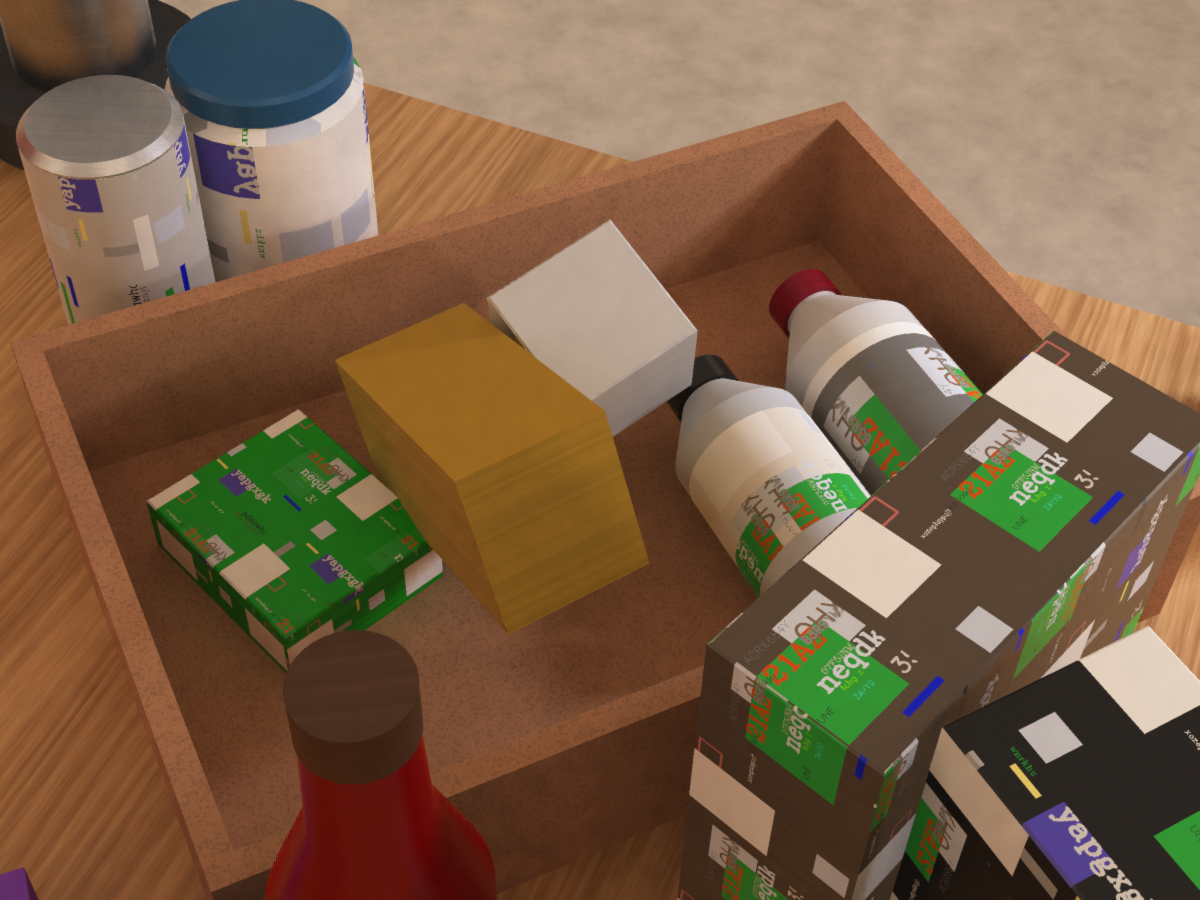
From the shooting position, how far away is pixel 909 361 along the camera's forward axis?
689 mm

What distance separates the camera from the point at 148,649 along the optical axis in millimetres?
577

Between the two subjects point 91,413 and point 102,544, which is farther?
point 91,413

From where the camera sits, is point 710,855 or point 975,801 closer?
point 975,801

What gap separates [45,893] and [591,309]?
28.7cm

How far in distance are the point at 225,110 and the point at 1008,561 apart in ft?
1.34

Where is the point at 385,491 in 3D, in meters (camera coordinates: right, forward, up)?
(-0.085, 0.684, -0.016)

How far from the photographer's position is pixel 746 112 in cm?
195.8

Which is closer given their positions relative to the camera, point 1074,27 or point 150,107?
point 150,107

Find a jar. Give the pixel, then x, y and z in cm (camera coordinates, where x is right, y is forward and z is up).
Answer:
[273,132], at (-13.7, 72.6, 13.3)

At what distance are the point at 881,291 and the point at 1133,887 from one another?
1.459 ft

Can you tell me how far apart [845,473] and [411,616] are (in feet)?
0.58

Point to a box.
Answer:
[294,538]

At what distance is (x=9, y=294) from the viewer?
0.80 m

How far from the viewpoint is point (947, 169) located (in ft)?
6.22

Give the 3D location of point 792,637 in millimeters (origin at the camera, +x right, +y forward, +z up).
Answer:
(48, 434, -47)

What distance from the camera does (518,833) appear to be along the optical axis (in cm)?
57.8

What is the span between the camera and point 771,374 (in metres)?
0.77

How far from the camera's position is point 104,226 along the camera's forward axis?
69.3cm
